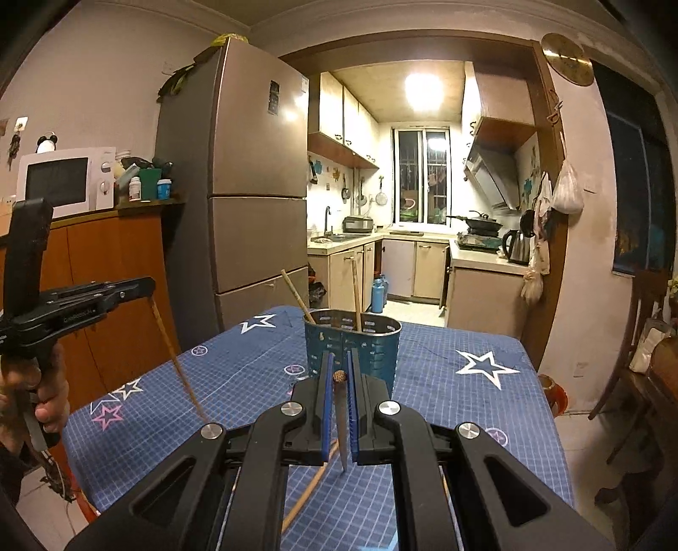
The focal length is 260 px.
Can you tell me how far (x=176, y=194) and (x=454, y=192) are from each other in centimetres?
311.3

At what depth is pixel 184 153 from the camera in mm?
824

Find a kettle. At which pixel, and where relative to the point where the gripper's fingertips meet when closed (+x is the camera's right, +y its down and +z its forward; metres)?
(518,247), offset (1.100, -0.291, 1.182)

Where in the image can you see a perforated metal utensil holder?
(351, 342)

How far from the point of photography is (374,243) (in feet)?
9.318

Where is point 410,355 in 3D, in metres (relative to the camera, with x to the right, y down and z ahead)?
(0.160, 0.147, 0.549)

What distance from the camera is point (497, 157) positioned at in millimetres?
1580

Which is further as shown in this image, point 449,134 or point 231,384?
point 449,134

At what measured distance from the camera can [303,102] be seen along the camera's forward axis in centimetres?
105.7

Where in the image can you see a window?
(420, 176)

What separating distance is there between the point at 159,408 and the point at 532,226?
1.563 meters

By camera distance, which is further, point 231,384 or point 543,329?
point 543,329

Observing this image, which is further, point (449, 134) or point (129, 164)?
point (449, 134)

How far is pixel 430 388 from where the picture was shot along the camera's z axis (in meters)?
0.430

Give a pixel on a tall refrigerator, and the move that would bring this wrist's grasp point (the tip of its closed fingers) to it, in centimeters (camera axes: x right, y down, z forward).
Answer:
[258,178], offset (-31.3, -47.0, 80.3)

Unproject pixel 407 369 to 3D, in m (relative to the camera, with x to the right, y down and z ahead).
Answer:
(0.139, 0.162, 0.496)

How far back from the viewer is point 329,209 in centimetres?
253.0

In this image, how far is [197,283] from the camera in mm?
919

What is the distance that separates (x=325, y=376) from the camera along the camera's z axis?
9.8 cm

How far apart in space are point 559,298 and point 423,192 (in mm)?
2593

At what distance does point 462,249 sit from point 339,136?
137.6cm
